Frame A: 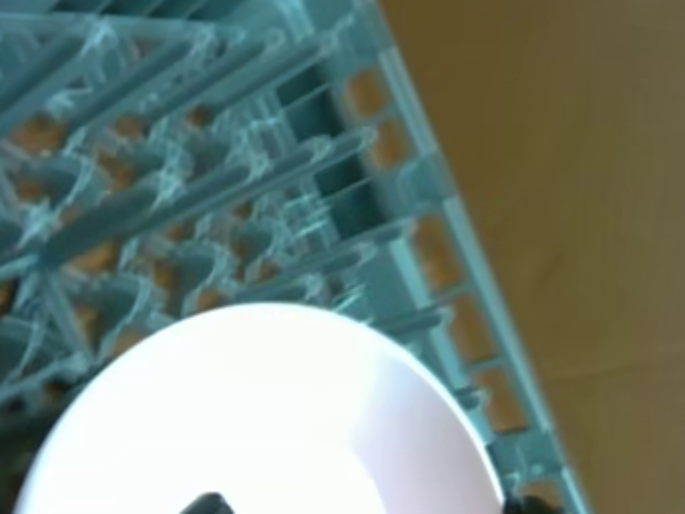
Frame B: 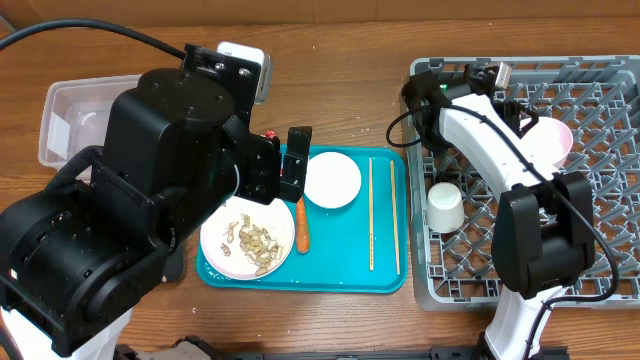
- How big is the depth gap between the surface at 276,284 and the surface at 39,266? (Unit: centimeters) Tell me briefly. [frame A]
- My estimate is 10.9cm.
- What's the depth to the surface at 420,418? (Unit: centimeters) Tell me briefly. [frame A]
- I'd estimate 14.9cm.
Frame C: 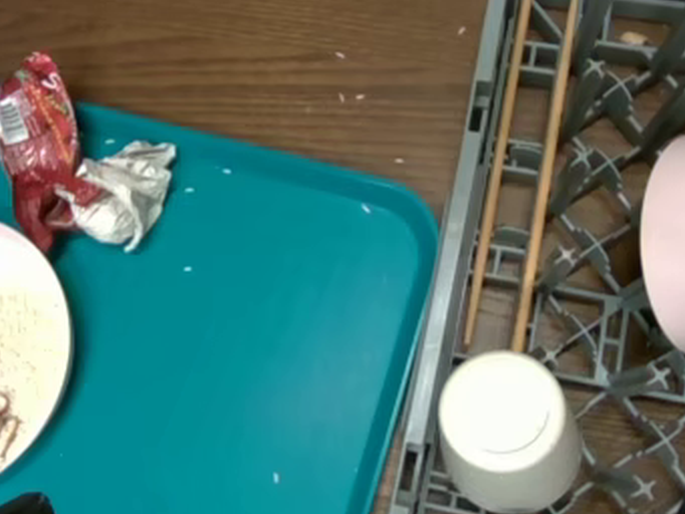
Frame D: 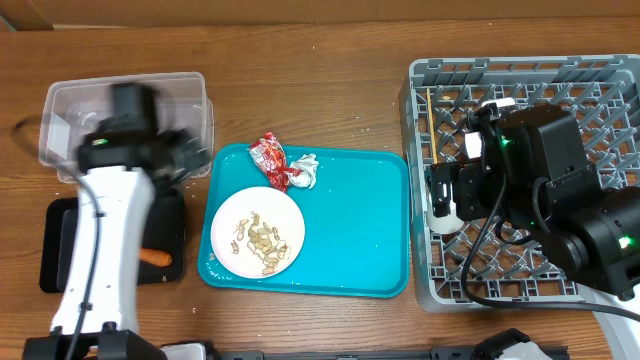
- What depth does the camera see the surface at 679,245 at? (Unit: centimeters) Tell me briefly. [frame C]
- 30.0cm, roughly.
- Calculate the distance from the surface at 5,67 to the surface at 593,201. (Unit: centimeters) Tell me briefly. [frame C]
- About 44.3cm apart.
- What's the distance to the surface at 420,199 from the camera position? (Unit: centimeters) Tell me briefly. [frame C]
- Roughly 42.2cm from the viewpoint.
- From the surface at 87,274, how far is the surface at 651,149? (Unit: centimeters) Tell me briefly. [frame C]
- roughly 38.2cm
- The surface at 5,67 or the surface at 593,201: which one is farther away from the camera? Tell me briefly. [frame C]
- The surface at 5,67, I'd say.
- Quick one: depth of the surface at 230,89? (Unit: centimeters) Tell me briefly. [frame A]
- Depth: 37.6cm.
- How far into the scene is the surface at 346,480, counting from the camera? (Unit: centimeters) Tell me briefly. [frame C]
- It's 39.6cm away.
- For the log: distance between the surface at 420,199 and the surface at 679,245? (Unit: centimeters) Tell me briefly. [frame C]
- Best guess: 16.5cm.
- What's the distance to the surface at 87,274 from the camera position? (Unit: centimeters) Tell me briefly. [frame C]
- The camera is 45.3cm from the surface at 87,274.
